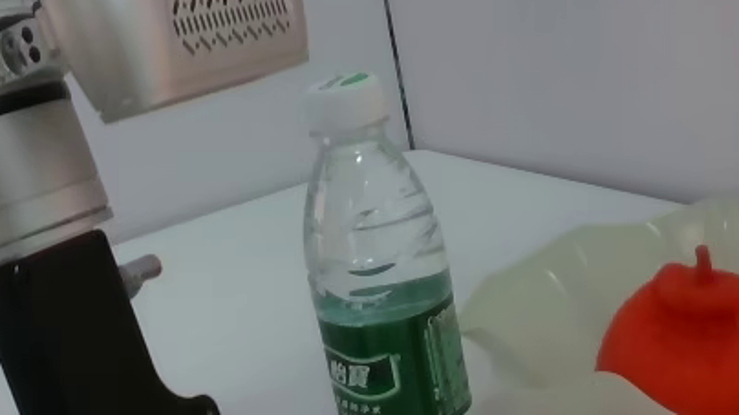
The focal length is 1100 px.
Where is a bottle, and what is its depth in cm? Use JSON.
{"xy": [375, 256], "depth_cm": 44.5}
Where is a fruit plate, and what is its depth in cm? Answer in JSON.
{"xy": [538, 313], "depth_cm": 53.3}
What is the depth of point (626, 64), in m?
0.78
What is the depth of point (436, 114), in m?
1.02
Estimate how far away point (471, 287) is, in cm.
69.6
